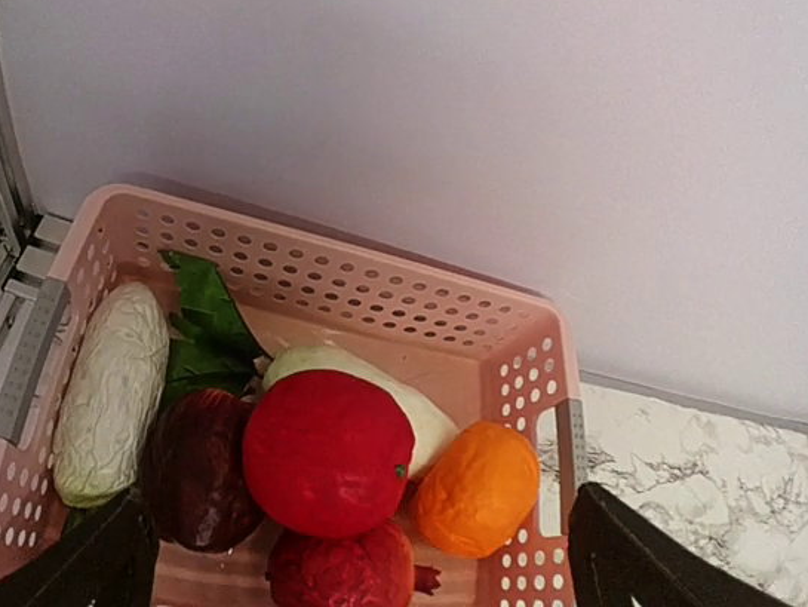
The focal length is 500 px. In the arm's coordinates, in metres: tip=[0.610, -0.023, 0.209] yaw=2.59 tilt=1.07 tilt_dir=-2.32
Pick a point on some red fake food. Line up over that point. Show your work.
Red fake food: at (328, 437)
Where the gripper would land: (248, 546)
Error right in the image ≈ 0.017 m
Error up in the image ≈ 0.042 m
Image right, in the arm's axes = (cos(yaw), sin(yaw)) = (cos(2.59), sin(2.59)) = (-0.852, 0.524)
Image up, in the arm's axes = (-sin(yaw), cos(yaw)) = (-0.524, -0.852)
Move = error right * image right + error up * image up = 0.017 * (-0.852, 0.524) + 0.042 * (-0.524, -0.852) = (-0.036, -0.027) m
Target = tip + move = (0.610, -0.023) + (-0.036, -0.027) = (0.574, -0.050) m
Length of the move = sqrt((-0.036)^2 + (-0.027)^2) = 0.045 m
Already lined up (within 0.02 m)? 0.045 >= 0.02, so no
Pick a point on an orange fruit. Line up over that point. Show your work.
Orange fruit: at (473, 502)
Where the gripper would land: (248, 546)
Error right in the image ≈ 0.102 m
Error up in the image ≈ 0.021 m
Image right, in the arm's axes = (cos(yaw), sin(yaw)) = (cos(2.59), sin(2.59)) = (-0.852, 0.524)
Image up, in the arm's axes = (-sin(yaw), cos(yaw)) = (-0.524, -0.852)
Move = error right * image right + error up * image up = 0.102 * (-0.852, 0.524) + 0.021 * (-0.524, -0.852) = (-0.098, 0.036) m
Target = tip + move = (0.610, -0.023) + (-0.098, 0.036) = (0.512, 0.013) m
Length of the move = sqrt((-0.098)^2 + 0.036^2) = 0.104 m
Already lined up (within 0.02 m)? 0.104 >= 0.02, so no
